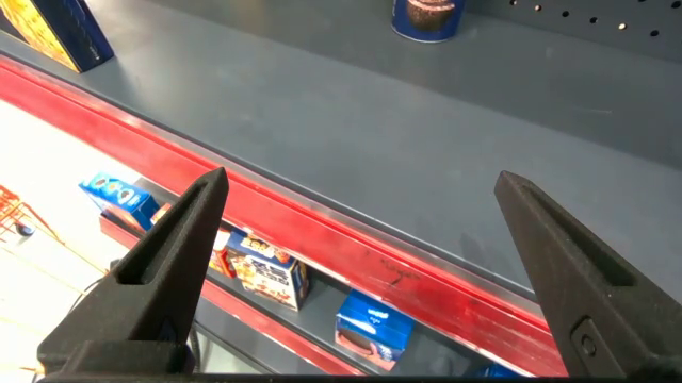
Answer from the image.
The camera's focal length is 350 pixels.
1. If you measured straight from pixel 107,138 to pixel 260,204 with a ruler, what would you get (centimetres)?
14.6
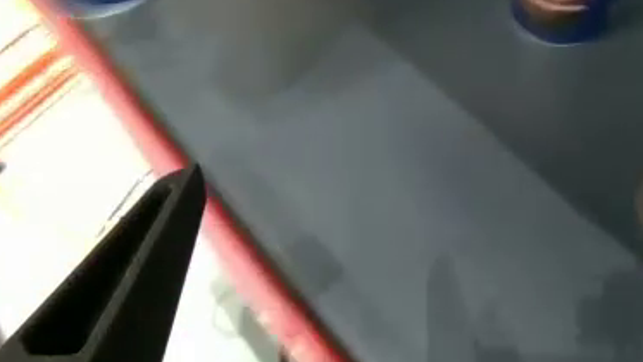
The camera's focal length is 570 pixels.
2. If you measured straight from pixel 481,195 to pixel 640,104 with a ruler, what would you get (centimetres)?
10.6
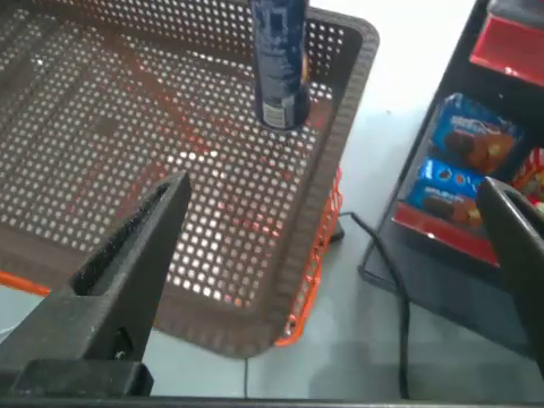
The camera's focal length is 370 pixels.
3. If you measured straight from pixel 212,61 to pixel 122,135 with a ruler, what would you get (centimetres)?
13.3
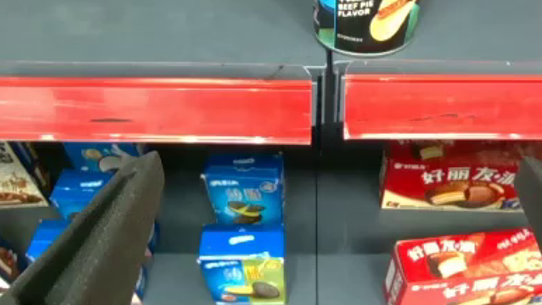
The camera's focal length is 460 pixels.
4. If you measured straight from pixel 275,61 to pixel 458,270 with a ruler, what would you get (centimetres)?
33.8
